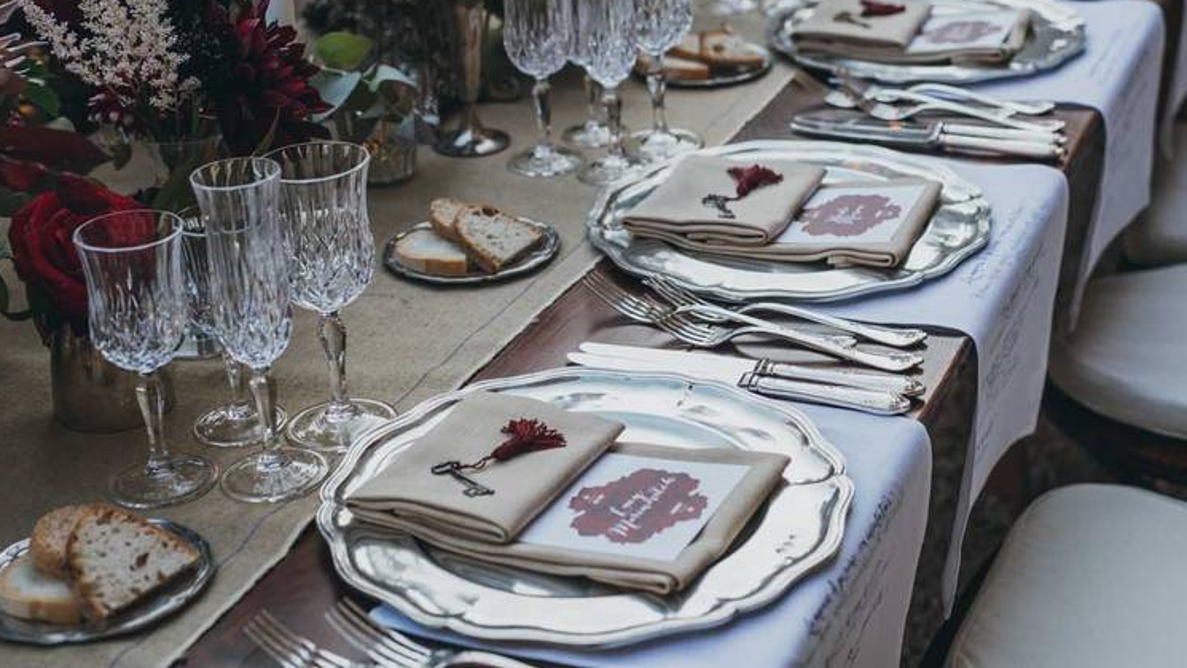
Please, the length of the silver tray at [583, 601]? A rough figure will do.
0.3 m.
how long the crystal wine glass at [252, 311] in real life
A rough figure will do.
0.2 m.
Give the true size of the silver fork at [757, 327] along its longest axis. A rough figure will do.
0.2 m.
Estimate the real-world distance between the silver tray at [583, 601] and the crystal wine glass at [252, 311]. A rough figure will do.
0.3 m.
